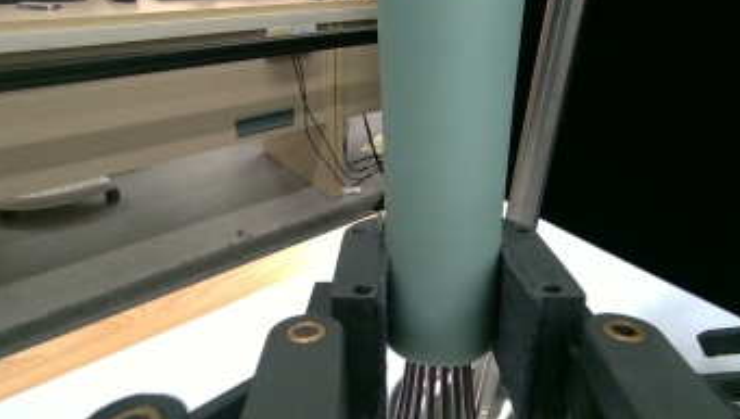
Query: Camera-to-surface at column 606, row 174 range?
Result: 120.4 centimeters
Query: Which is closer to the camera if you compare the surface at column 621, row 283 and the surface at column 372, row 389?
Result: the surface at column 372, row 389
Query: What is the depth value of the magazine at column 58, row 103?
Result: I can't tell, because I don't see any magazine.
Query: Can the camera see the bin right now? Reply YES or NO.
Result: NO
